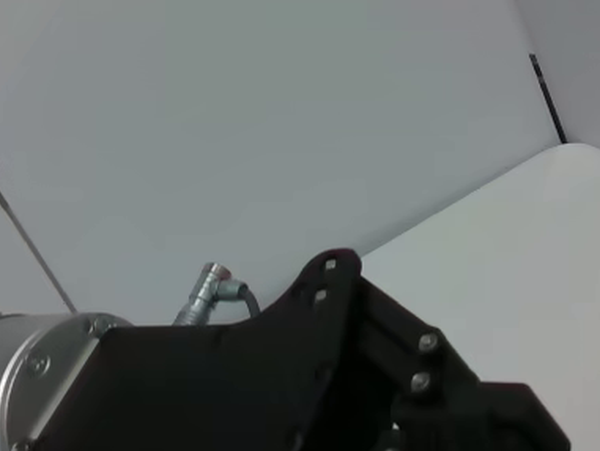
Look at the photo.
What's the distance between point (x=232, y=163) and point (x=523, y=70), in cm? 25.3 centimeters
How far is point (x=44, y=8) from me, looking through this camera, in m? 0.642 meters
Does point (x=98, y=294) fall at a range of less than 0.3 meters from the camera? no
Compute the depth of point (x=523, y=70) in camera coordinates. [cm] 77.8 centimeters
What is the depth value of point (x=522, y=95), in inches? 30.9 inches
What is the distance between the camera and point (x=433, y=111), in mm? 763 millimeters
